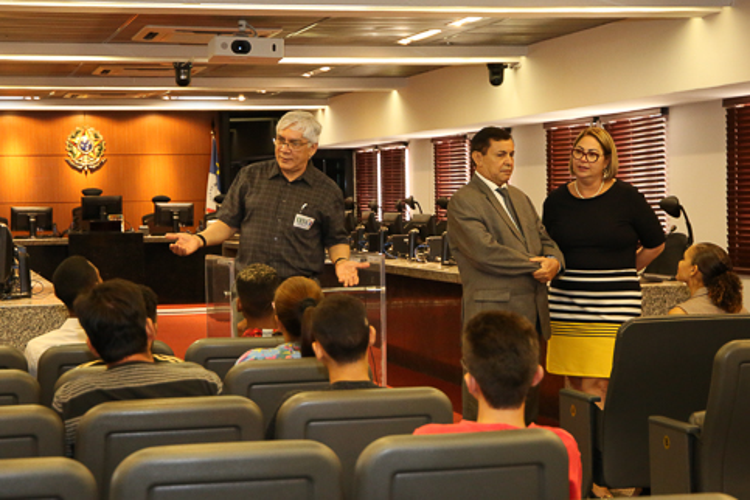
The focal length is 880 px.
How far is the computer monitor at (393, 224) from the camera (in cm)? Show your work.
Opposite edges: (392, 212), (392, 234)
Actual size ≈ 22.9 cm
Size in the image = 234 - 212 = 22 px
Distance = focal length * actual size / size in the image = 880 * 22.9 / 22 = 916.0 cm
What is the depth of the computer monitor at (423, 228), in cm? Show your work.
Opposite edges: (404, 228), (435, 228)
Actual size ≈ 30.5 cm
Size in the image = 435 - 404 = 31 px
Distance = focal length * actual size / size in the image = 880 * 30.5 / 31 = 865.8 cm
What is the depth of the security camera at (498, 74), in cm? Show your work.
Opposite edges: (496, 62), (496, 86)
Actual size ≈ 25.4 cm
Size in the image = 86 - 62 = 24 px
Distance = focal length * actual size / size in the image = 880 * 25.4 / 24 = 931.3 cm
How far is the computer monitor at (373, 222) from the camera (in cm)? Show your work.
Opposite edges: (372, 211), (372, 232)
Actual size ≈ 23.2 cm
Size in the image = 232 - 211 = 21 px
Distance = focal length * actual size / size in the image = 880 * 23.2 / 21 = 972.2 cm
